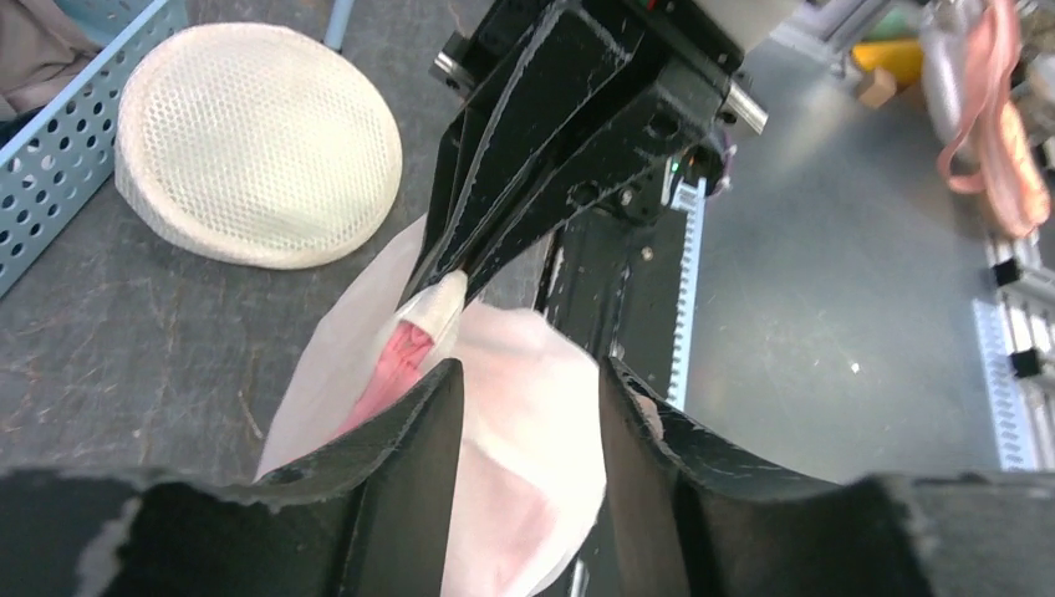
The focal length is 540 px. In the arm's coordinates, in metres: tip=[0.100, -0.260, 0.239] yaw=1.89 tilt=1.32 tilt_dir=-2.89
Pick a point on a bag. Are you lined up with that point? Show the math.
Bag: at (45, 49)
Spot straight below the gripper: (484, 421)
Gap right in the picture: about -0.273 m
Gap up in the picture: about 0.246 m
Picture right, in the arm's axes = (cos(yaw), sin(yaw)) = (cos(1.89), sin(1.89)) = (-0.314, 0.949)
Picture up, in the arm's axes = (-sin(yaw), cos(yaw)) = (-0.949, -0.314)
Move = gap right * picture right + gap up * picture up = -0.273 * (-0.314, 0.949) + 0.246 * (-0.949, -0.314) = (-0.148, -0.336) m
New position = tip + move = (0.100, -0.260) + (-0.148, -0.336) = (-0.048, -0.596) m
Distance to move = sqrt((-0.148)^2 + (-0.336)^2) = 0.367 m
Lined up (within 0.02 m)? 0.367 >= 0.02, so no
